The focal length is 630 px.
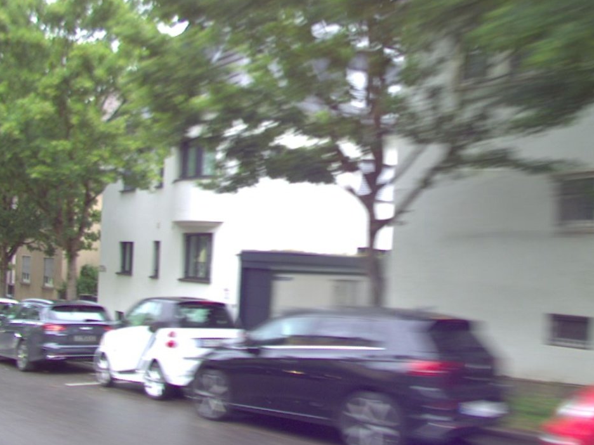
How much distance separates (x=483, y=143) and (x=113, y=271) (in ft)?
61.3

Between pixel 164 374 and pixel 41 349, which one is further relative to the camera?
pixel 41 349

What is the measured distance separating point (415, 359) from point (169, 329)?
4853 mm

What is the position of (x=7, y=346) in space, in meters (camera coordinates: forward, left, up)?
(13.28, 5.92, -2.49)

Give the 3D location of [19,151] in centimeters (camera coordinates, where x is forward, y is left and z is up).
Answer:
(1494, 621, 152)

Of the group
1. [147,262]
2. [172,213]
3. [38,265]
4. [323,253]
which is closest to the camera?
[323,253]

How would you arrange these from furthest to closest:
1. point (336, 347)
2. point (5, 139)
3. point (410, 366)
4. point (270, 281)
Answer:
point (270, 281) > point (5, 139) > point (336, 347) > point (410, 366)

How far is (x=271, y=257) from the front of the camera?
1715 cm

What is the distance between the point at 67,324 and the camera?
1273 cm

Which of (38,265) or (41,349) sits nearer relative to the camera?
(41,349)

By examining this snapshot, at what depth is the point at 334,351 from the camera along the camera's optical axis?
6558 mm

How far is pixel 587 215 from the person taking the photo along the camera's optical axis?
1116 cm

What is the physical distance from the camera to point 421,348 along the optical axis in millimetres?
5728

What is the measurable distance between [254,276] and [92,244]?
16.3 metres

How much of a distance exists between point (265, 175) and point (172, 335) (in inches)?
122

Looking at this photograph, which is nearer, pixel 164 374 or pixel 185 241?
pixel 164 374

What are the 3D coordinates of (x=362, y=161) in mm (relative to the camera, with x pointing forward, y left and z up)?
(9893, -1016, 904)

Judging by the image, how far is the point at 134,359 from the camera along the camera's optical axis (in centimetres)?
998

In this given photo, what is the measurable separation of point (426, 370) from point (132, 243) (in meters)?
19.2

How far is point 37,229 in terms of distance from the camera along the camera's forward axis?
22.8 meters

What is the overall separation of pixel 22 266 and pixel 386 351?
3507 centimetres

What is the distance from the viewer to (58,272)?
102ft

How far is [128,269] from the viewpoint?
23938mm
